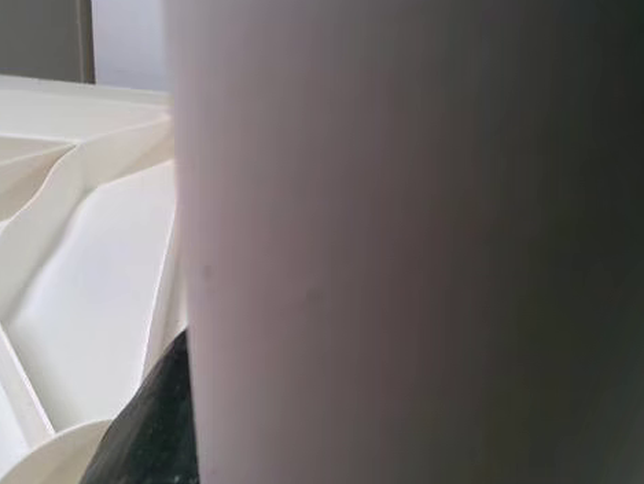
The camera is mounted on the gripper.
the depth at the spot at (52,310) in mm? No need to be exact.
251
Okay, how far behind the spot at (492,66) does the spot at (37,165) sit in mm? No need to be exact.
274
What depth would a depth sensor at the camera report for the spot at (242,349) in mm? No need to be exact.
60
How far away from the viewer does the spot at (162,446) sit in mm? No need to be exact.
65
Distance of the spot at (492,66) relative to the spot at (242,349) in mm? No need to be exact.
37
